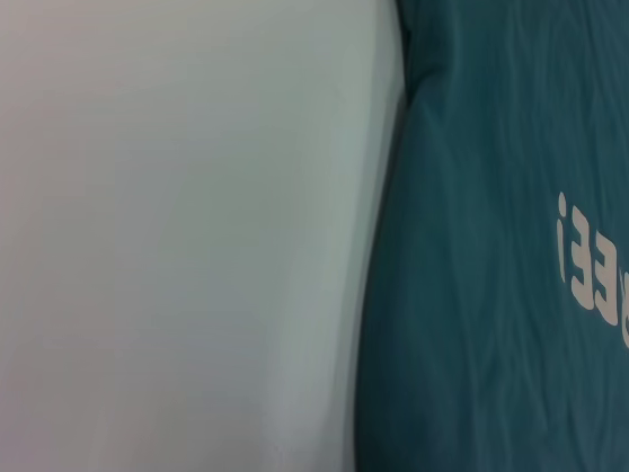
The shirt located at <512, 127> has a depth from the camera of 12.3 inches.
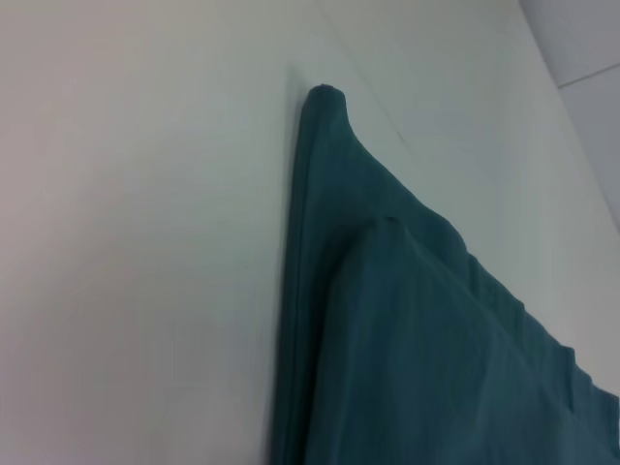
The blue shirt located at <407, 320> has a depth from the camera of 10.3 inches.
